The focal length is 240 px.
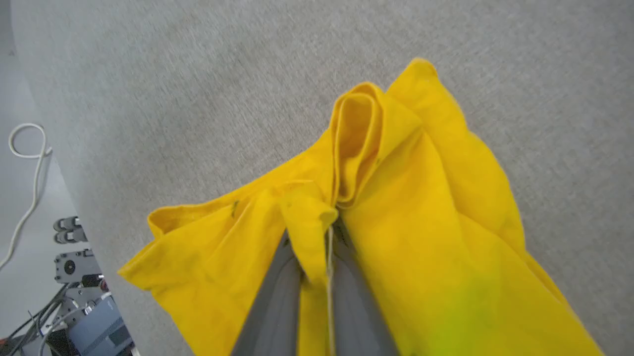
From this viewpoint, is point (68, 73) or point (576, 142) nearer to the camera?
point (576, 142)

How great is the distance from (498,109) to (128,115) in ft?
0.688

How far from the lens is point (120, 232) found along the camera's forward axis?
14.8 centimetres

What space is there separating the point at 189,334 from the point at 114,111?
0.145 metres

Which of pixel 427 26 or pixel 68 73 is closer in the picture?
pixel 427 26

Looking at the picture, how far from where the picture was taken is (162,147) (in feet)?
0.473

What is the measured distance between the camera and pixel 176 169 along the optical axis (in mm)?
141

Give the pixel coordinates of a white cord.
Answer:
(30, 148)

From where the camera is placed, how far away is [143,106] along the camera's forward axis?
0.150m

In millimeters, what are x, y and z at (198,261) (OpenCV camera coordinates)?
(-55, 40, 114)

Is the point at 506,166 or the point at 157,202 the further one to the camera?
the point at 157,202

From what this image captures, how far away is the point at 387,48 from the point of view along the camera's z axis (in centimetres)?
12.4

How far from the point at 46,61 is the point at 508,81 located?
0.319 metres

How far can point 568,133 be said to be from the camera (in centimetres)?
10.8

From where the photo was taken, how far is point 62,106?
172 millimetres

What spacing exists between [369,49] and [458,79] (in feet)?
0.150

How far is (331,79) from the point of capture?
12.6cm

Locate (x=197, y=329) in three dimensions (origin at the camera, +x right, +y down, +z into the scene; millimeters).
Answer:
(-58, 76, 118)
